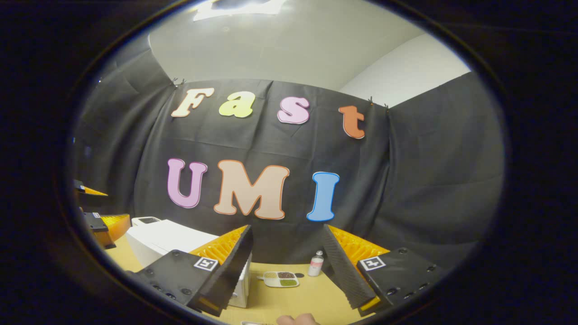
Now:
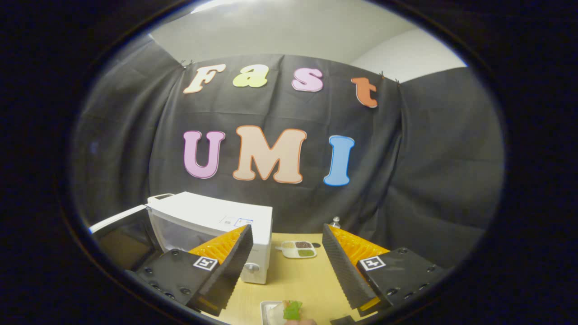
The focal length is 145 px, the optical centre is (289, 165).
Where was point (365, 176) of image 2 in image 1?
[351, 210]
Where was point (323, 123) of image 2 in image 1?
[307, 159]
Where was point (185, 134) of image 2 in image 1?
[169, 161]
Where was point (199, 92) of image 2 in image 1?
[186, 117]
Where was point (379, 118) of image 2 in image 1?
[366, 149]
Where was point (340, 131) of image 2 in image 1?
[325, 166]
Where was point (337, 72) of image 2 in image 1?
[324, 102]
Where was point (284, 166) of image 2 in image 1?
[266, 203]
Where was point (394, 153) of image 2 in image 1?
[381, 185]
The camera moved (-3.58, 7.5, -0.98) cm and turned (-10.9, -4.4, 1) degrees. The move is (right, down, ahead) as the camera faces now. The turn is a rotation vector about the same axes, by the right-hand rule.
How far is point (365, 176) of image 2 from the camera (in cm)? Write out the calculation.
Match in image 1: (351, 210)
Lens distortion: too large to triangulate
Estimated depth ≈ 79.8 cm
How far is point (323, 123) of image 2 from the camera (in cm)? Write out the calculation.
Match in image 1: (307, 159)
Lens distortion: too large to triangulate
Estimated depth ≈ 79.2 cm
